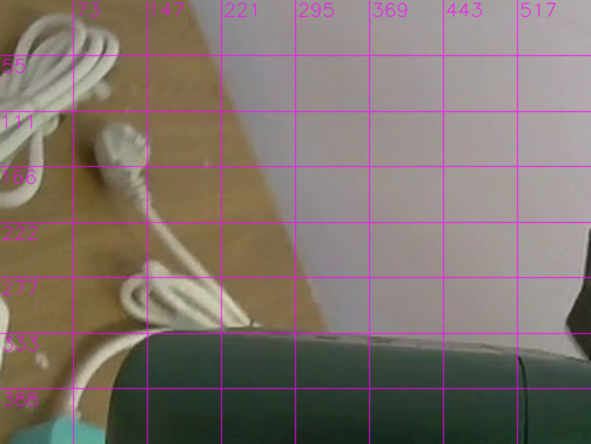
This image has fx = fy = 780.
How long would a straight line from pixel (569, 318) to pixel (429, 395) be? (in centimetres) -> 16.0
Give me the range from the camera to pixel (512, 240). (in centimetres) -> 69.5
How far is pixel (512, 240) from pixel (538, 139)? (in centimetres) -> 9.1
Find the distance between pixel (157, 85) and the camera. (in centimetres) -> 61.7
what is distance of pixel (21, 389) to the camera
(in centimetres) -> 39.3
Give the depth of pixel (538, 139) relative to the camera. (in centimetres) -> 67.5
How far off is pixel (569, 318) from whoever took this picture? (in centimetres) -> 22.1
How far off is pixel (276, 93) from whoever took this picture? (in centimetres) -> 76.0
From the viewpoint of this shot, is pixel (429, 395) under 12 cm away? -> yes
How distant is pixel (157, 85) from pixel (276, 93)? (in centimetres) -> 16.8
